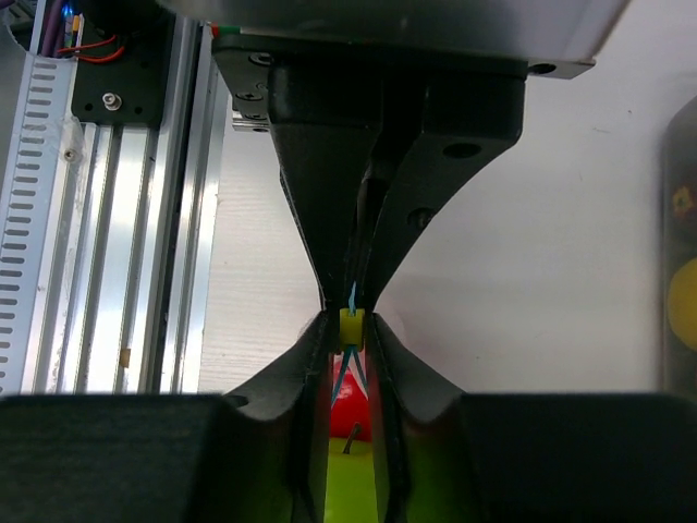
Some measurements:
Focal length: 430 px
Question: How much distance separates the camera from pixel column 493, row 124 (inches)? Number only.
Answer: 3.2

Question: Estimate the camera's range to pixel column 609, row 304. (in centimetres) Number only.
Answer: 33.8

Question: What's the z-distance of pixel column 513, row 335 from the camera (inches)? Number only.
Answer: 13.1

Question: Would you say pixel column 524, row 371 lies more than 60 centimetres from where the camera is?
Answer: Nope

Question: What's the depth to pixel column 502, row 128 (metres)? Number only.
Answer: 0.082

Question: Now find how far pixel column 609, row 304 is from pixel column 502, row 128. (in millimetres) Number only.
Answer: 316

